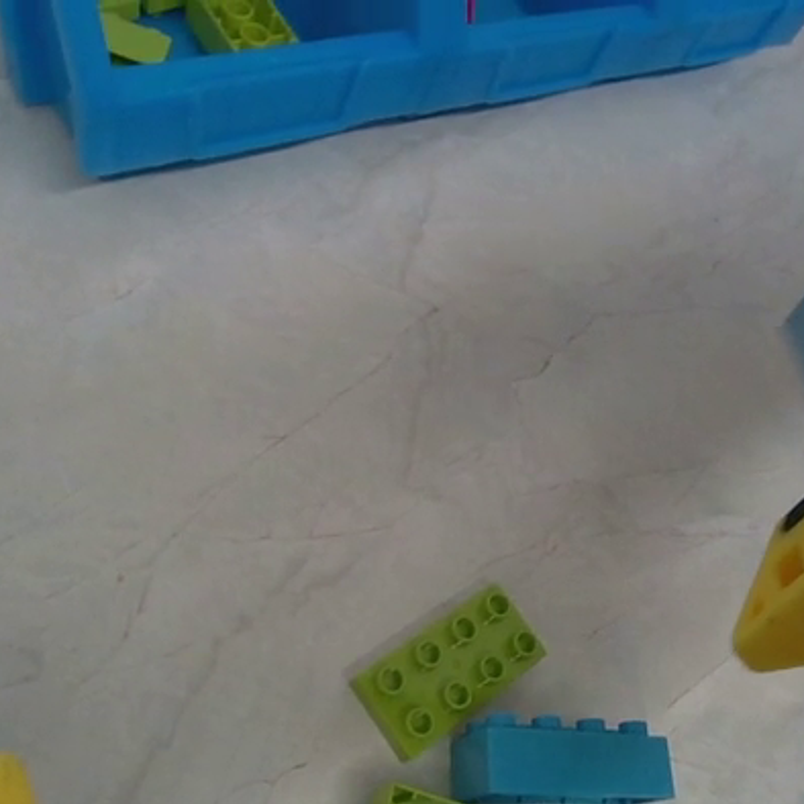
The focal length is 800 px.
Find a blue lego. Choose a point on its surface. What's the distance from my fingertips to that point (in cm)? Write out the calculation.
Where the fingertips would meet: at (434, 795), depth ≈ 9.3 cm
Blue lego: at (509, 764), depth ≈ 23.5 cm
Forward = object depth - fingertip depth = 23.5 - 9.3 = 14.2 cm
Right of the fingertips ≈ 2.3 cm
Down from the fingertips ≈ 4.5 cm
Total distance = sqrt(forward^2 + right^2 + down^2) = sqrt(14.2^2 + 2.3^2 + 4.5^2) = 15.1 cm
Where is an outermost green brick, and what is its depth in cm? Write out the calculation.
Pixel: (423, 688)
Opposite edges: (422, 630), (477, 712)
Size in the image = sqrt((477 - 422)^2 + (712 - 630)^2) = 99 px
Physical size ≈ 3.2 cm
Depth = focal length * physical size / size in the image = 800 * 3.2 / 99 = 25.9 cm
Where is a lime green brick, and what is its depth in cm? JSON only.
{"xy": [141, 45], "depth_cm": 30.9}
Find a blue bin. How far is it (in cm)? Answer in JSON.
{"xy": [368, 60], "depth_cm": 31.4}
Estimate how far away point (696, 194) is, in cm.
44.5
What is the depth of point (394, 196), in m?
0.364
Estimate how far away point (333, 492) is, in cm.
29.0
